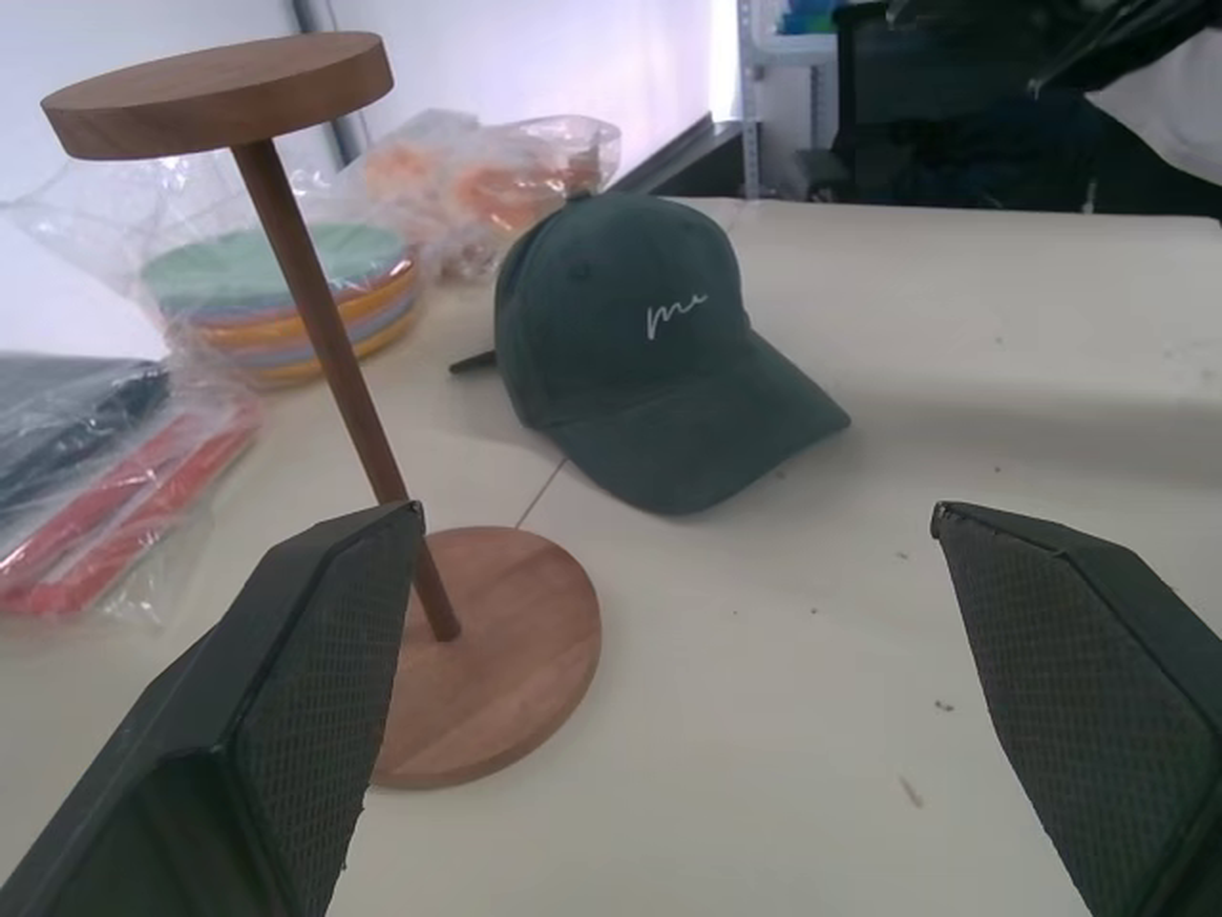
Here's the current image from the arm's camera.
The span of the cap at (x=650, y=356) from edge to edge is 16 cm.
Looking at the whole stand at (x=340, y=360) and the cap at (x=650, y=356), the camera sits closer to the whole stand.
